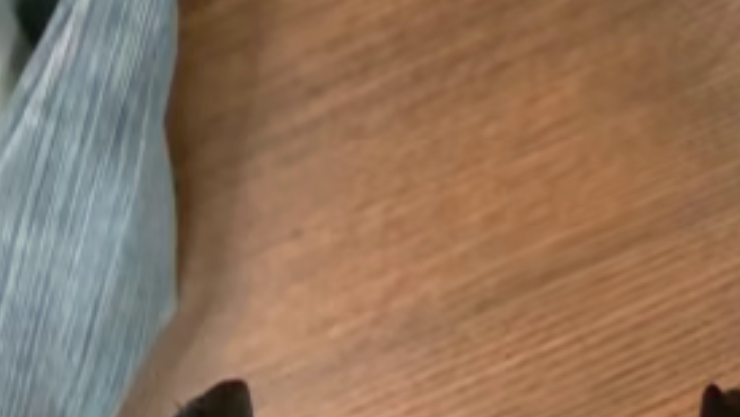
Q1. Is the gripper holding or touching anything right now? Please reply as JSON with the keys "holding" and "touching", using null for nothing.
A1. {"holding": null, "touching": null}

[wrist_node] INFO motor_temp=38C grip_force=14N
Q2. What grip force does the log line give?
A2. The grip force is 14 N.

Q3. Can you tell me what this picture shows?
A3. A blurry close-up of a brown wood-grained surface with blue-grey streaked fabric along the left side and two dark gripper tips at the bottom edge.

Q4. Is the spot at (270, 386) in front of the spot at (620, 17), as seen from the camera?
A4. no

Q5. Please report the distance between the lens and the point at pixel (47, 162). Give it in cm. Round it.
A5. roughly 18 cm

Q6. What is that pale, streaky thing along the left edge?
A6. It looks like a piece of blue-grey fabric.

Q7. What's the distance to the spot at (25, 224) from the camera position? Give it in cm. Round it.
A7. roughly 18 cm

